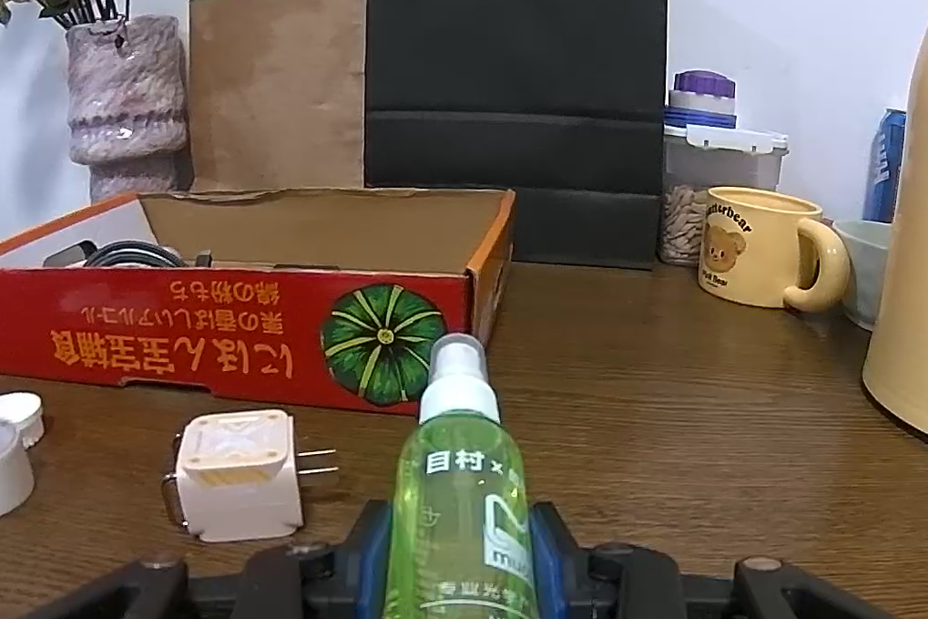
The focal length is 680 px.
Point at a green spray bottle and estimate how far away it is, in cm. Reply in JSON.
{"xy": [459, 547], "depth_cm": 11.7}
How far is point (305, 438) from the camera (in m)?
0.303
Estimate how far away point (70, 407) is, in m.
0.324
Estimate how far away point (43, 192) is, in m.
0.767
